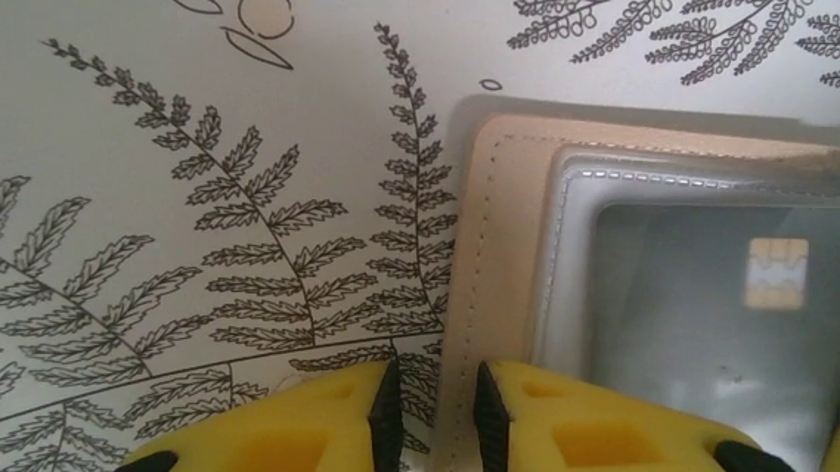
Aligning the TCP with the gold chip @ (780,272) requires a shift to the right.
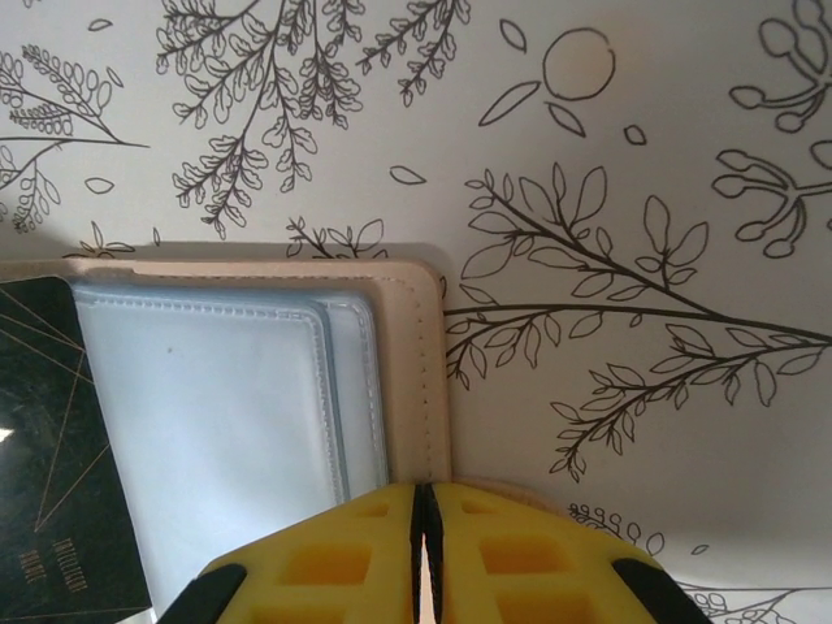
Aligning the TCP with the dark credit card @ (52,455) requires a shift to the left.
